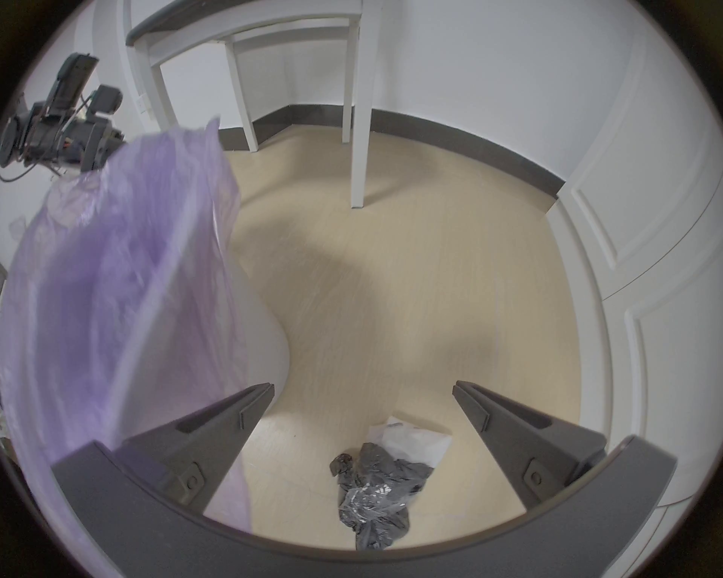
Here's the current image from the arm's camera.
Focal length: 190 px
Find the distance between the spot at pixel (502, 274) and the camera.
a. 5 in
b. 14 in
c. 8 in
-> b
which one is more distant the spot at pixel (421, 163) or the spot at pixel (394, 325)
a. the spot at pixel (394, 325)
b. the spot at pixel (421, 163)
-> b
Length of the straight line joining the spot at pixel (502, 274) and the spot at pixel (430, 400)?
a. 12 in
b. 6 in
c. 17 in
d. 8 in
-> a
